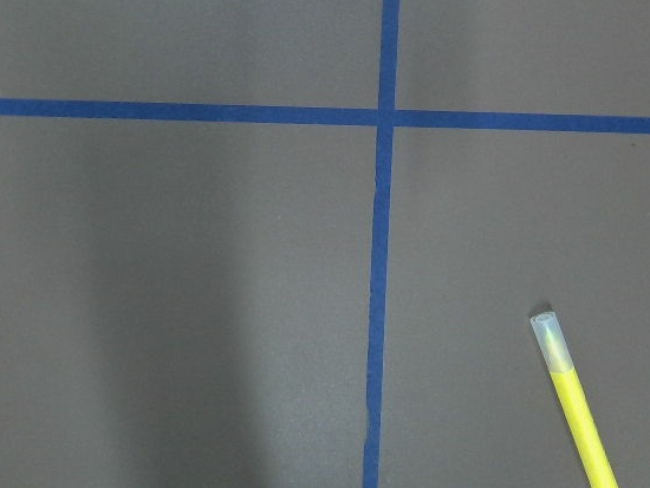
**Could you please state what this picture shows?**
The picture shows a yellow stick-like object with a translucent tip lying on a grey surface that is crossed by two blue lines.

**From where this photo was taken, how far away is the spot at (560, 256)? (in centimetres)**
34.7 cm

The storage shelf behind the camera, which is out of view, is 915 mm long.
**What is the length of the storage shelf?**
The storage shelf is 915 mm long.

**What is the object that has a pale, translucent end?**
It is a slender, bright yellow stick-like object that resembles a pen or a tube.

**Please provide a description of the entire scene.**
The scene shows a plain grey surface marked by two blue lines that cross near the top. A thin yellow stick-like object with a translucent tip lies at the lower right and extends beyond the bottom edge of the picture. Soft shadows fall across the surface, most noticeably on the left.

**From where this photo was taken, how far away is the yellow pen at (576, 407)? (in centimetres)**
34.8 cm

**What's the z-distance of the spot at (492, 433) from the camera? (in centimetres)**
35.9 cm

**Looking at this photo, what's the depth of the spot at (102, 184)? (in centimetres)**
33.1 cm

